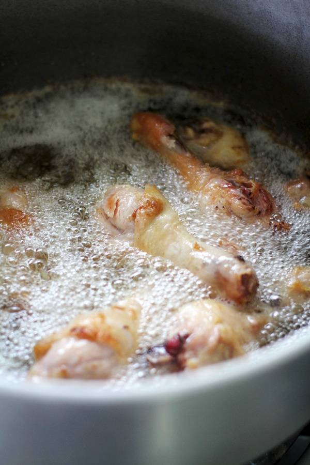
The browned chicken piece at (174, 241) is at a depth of 49.8 centimetres.
